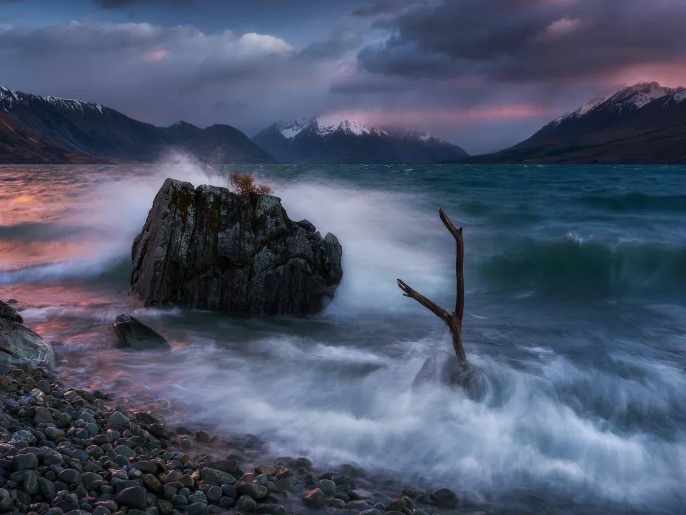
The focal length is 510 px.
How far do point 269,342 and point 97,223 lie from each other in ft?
52.1

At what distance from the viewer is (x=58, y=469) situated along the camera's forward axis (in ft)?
17.3

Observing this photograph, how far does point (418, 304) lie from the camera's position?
15741 millimetres

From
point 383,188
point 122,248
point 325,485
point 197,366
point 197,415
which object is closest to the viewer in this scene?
point 325,485

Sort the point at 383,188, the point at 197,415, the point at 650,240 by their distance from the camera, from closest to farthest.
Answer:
the point at 197,415, the point at 650,240, the point at 383,188

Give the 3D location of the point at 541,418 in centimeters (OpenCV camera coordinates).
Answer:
(331, 269, 839)

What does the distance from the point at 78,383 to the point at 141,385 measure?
3.30ft

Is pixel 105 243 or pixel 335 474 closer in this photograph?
pixel 335 474

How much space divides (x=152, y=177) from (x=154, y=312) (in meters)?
17.2

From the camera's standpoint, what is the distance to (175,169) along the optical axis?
2153 centimetres

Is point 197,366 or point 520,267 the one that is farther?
point 520,267

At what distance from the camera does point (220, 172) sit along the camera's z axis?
76.3ft

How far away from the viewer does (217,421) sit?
791 cm

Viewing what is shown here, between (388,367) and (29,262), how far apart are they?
651 inches

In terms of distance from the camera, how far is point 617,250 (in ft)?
70.9

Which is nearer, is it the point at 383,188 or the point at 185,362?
the point at 185,362

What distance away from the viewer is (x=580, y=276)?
19.7 metres

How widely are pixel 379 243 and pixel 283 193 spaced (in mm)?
4476

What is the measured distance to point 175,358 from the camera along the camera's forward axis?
1049 cm

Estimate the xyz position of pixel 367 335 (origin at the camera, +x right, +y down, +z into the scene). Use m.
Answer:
(0.62, 1.95, 12.64)

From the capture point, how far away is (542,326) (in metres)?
13.7

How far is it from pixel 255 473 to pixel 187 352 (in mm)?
5295

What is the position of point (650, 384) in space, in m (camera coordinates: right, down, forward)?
(5.97, 2.46, 9.71)
